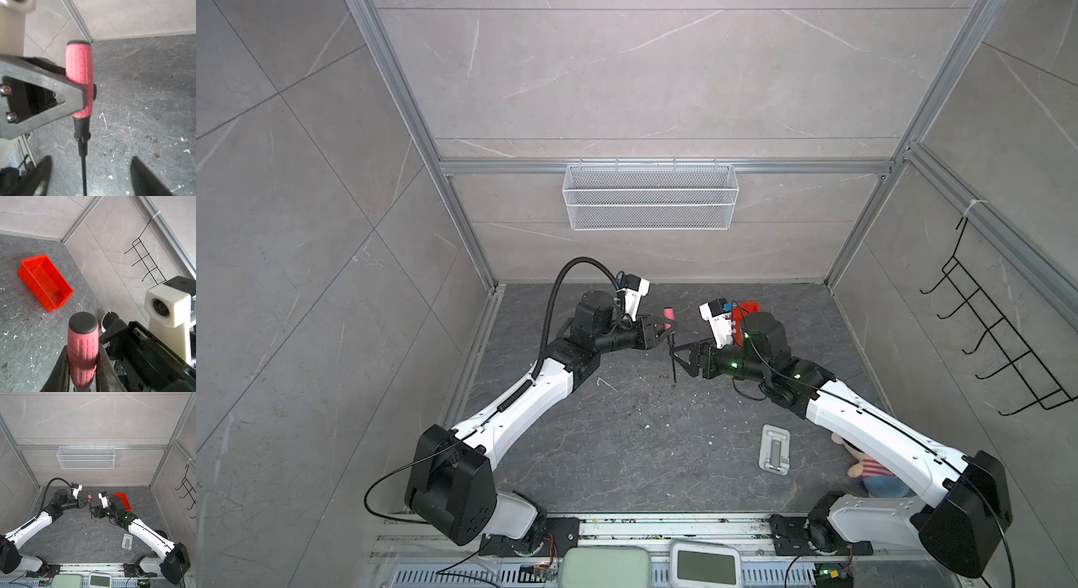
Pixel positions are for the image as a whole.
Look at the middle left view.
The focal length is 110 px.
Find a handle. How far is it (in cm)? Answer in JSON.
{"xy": [82, 349], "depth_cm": 6.3}
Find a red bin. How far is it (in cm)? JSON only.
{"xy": [31, 281], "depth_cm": 37.9}
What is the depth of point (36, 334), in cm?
34.9
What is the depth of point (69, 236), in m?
0.745
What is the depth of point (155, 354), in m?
0.113
